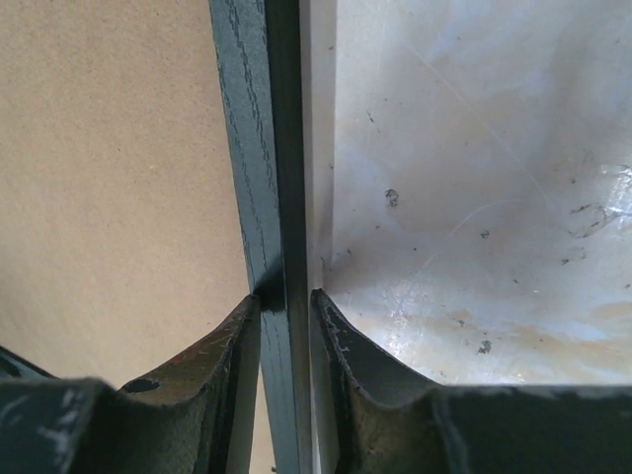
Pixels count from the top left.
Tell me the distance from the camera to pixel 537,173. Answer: From where the picture was taken, pixel 537,173 is about 9.8 cm away.
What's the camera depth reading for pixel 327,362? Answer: Seen from the camera, pixel 327,362 lies at a depth of 10.1 cm.
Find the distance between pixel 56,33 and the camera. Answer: The image puts pixel 56,33 at a depth of 13.1 cm.
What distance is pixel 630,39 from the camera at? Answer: The distance from the camera to pixel 630,39 comes out to 7.8 cm.
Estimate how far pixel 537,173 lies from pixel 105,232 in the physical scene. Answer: As the crow flies, pixel 105,232 to pixel 537,173 is 17.3 cm.
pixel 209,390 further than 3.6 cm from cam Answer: Yes.
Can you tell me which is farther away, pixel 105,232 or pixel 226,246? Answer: Of pixel 105,232 and pixel 226,246, the one farther from the camera is pixel 105,232.
